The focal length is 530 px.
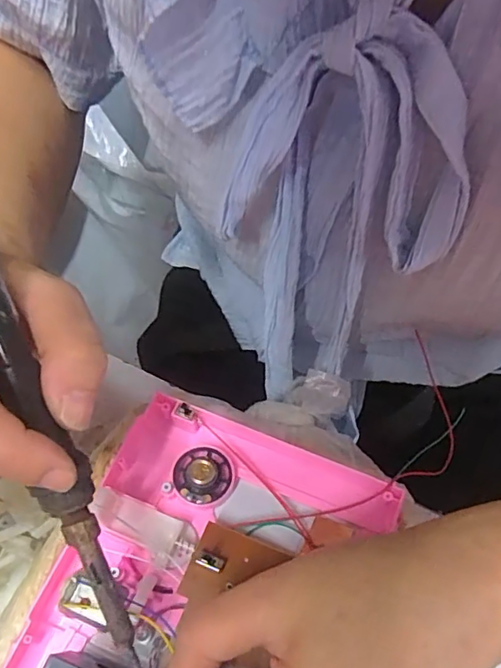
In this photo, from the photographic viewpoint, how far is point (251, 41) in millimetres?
234

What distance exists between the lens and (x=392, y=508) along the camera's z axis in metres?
0.236

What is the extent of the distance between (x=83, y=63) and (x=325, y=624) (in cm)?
31.9

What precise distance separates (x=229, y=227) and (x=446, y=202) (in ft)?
0.302

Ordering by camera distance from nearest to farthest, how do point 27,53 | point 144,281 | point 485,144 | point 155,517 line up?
point 485,144, point 155,517, point 27,53, point 144,281

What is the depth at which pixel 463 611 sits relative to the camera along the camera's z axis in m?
0.151

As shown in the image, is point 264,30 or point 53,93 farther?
point 53,93

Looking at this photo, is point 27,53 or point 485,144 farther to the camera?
point 27,53

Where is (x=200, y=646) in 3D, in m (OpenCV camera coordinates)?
(-0.017, 0.107, 0.164)

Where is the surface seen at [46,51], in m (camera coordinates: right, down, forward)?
(-0.111, -0.148, 0.323)

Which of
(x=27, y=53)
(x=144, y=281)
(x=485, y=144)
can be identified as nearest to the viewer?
(x=485, y=144)

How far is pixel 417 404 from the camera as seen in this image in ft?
1.180

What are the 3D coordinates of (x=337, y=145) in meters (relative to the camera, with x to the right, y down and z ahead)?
(0.037, -0.075, 0.241)

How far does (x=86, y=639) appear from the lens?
21.2 cm

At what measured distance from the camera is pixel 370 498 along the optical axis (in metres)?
0.241

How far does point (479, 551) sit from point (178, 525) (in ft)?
0.425

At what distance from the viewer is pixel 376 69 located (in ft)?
0.655

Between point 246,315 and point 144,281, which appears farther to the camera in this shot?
point 144,281

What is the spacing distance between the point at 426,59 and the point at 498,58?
0.073 feet

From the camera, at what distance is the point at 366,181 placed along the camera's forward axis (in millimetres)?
222

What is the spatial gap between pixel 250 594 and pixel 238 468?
0.305 feet

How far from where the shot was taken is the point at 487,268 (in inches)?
9.30

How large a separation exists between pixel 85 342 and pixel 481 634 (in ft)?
0.530
